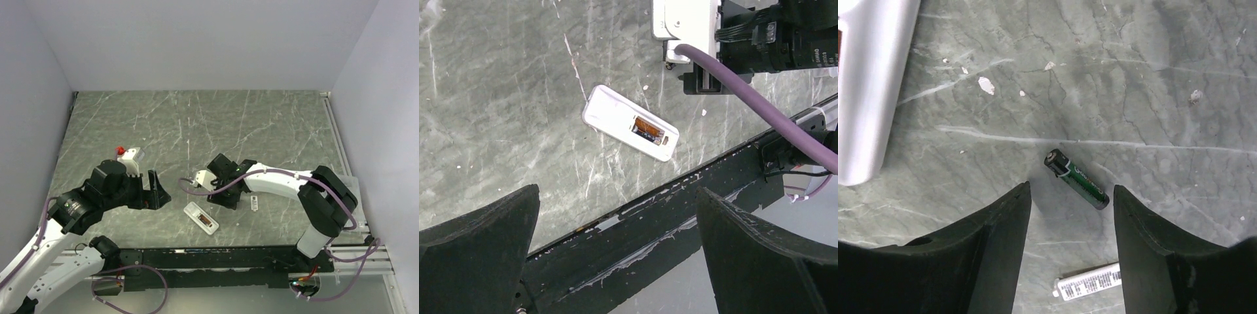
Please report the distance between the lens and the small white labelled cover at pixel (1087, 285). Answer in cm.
20.1 centimeters

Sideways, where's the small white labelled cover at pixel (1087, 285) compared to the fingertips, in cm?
right 1.0 centimeters

